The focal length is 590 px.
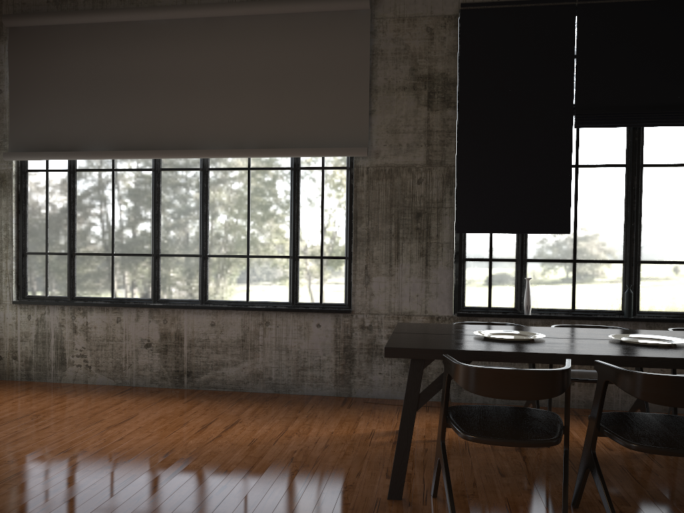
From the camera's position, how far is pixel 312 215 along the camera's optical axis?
6.91 meters

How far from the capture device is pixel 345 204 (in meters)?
6.85

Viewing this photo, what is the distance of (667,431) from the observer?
3.49 m

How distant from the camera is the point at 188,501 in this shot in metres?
3.80

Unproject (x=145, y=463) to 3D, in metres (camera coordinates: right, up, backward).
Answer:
(-1.50, -1.43, -4.50)

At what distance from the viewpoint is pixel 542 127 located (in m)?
6.42

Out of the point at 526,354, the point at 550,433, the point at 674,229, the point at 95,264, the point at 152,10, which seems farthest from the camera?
the point at 95,264

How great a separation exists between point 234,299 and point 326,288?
44.3 inches

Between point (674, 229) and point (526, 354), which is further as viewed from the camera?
point (674, 229)

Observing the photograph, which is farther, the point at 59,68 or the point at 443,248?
the point at 59,68

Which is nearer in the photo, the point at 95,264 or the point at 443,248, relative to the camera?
the point at 443,248

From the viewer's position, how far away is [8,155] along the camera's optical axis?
23.6 feet

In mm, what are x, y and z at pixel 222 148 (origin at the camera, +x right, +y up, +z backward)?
(-1395, 1477, -6887)

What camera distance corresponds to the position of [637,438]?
133 inches

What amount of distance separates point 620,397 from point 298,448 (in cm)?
365

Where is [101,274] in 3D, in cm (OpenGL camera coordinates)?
(-297, 1, -732)

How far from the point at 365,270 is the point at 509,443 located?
143 inches

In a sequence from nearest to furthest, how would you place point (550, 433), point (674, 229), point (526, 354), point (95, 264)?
point (550, 433) → point (526, 354) → point (674, 229) → point (95, 264)

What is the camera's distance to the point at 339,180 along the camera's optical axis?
685 cm

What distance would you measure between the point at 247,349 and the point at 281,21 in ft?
12.5

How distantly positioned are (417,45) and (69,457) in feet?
17.5

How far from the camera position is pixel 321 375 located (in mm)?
6830

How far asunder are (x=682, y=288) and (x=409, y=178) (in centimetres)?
314
